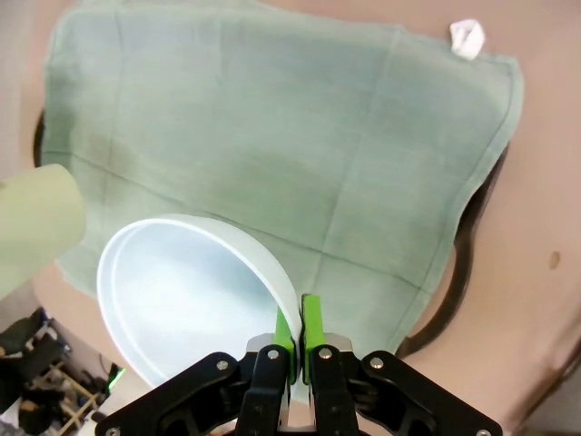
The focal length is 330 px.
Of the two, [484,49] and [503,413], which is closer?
[484,49]

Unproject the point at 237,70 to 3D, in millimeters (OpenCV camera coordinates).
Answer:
(-33, -114, 221)

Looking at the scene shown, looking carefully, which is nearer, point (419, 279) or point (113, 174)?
point (419, 279)

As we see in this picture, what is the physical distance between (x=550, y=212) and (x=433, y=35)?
0.140 metres

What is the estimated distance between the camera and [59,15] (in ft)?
0.860

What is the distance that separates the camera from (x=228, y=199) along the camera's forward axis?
262mm

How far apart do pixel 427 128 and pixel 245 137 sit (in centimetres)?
12.9

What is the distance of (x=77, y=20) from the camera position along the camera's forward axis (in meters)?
0.254

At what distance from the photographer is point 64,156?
317 millimetres

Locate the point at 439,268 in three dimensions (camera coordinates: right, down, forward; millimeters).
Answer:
(111, 29, 216)

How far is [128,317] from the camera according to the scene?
0.587 feet

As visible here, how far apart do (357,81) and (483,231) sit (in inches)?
5.14

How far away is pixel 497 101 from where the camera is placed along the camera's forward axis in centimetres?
16.0

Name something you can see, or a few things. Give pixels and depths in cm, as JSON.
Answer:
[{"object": "mat", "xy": [272, 136], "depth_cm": 23.1}, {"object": "small white scrap", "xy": [466, 35], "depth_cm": 15.9}]

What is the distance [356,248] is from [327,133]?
0.275 ft

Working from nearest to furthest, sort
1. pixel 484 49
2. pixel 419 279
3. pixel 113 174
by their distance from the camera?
1. pixel 484 49
2. pixel 419 279
3. pixel 113 174

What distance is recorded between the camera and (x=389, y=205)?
0.705 feet

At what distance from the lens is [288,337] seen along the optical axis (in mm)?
121
